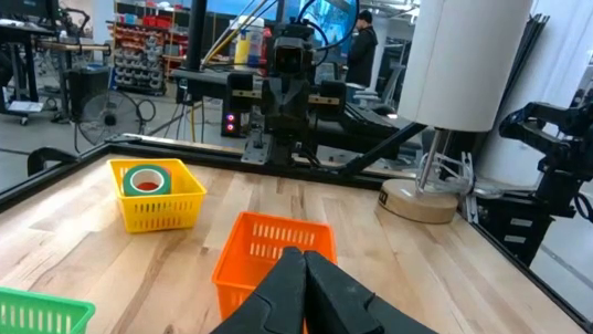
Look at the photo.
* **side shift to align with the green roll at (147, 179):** 18.1 cm to the left
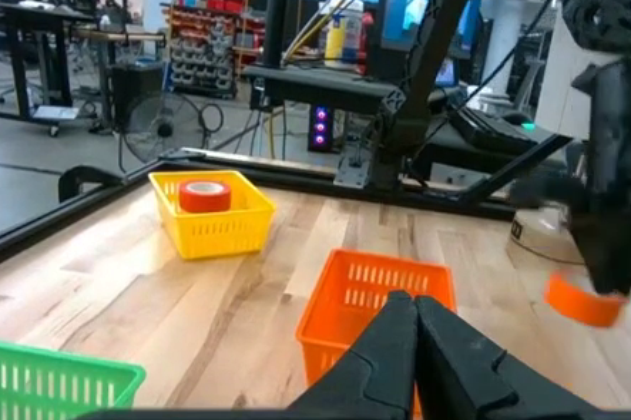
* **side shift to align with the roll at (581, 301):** 17.7 cm to the right
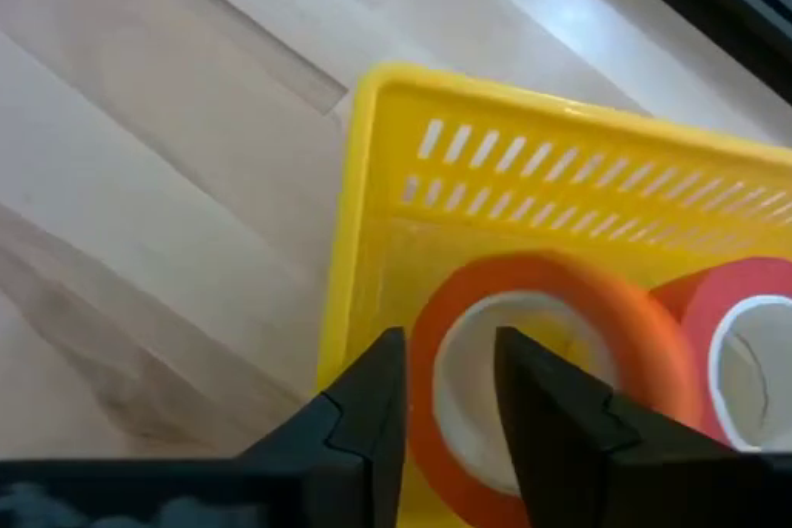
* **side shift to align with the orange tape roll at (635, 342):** 3.5 cm to the right
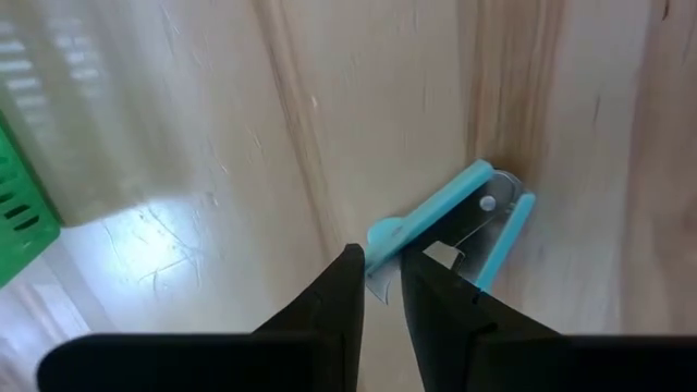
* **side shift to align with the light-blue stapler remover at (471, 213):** 3.2 cm to the right
